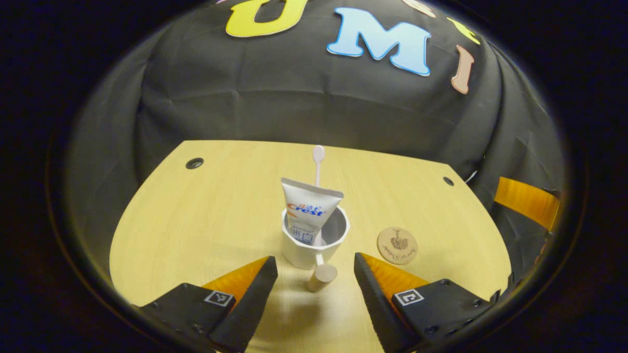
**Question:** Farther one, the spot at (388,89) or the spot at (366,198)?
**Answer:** spot at (388,89)

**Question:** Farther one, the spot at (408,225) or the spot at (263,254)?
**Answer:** spot at (408,225)

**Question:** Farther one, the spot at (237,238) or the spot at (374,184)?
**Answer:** spot at (374,184)

